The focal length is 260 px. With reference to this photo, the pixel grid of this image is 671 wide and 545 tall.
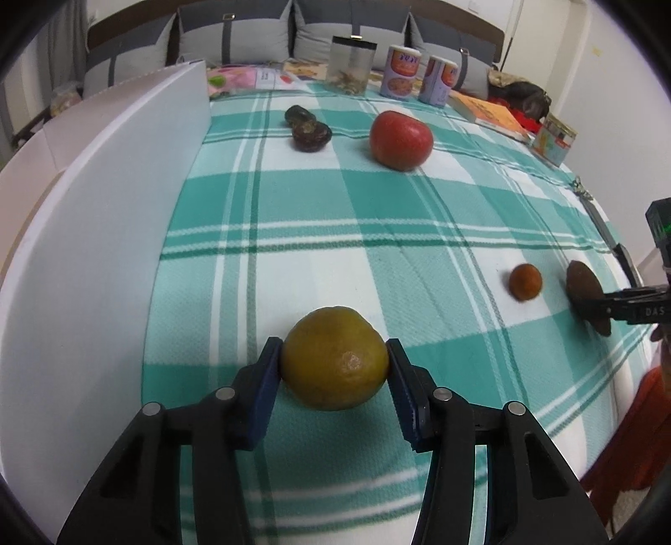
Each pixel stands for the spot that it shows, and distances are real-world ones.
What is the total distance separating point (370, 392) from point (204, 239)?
152 mm

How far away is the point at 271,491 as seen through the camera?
0.093 metres

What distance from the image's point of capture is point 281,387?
0.126m

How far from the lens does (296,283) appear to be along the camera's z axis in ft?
0.530

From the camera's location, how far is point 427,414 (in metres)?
0.068

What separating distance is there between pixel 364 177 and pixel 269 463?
237mm

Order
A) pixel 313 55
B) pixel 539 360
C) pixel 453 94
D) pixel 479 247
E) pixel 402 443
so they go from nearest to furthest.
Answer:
pixel 402 443 → pixel 539 360 → pixel 479 247 → pixel 453 94 → pixel 313 55

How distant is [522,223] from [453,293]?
0.562 feet

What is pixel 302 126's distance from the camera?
0.245 metres

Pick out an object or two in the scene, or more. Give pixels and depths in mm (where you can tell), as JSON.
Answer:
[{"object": "clear jar", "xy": [351, 65]}, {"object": "red apple", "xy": [401, 141], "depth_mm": 216}, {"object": "small orange fruit", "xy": [525, 282], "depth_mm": 162}, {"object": "orange book", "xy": [491, 114], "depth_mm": 447}, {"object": "yellow-green citrus fruit", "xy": [334, 359], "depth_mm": 93}, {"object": "white board", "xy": [97, 235]}]

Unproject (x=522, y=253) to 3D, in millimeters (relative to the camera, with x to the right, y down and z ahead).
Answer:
(192, -24, 209)

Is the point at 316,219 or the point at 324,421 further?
the point at 316,219

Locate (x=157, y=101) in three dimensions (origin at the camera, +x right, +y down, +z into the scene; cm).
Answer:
(-12.6, -12.6, 12.1)

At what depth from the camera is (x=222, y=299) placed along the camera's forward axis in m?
0.149

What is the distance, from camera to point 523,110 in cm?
84.0

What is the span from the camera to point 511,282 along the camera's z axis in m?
0.176

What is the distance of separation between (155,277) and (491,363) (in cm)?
23.6

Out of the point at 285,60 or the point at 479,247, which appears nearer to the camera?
the point at 479,247
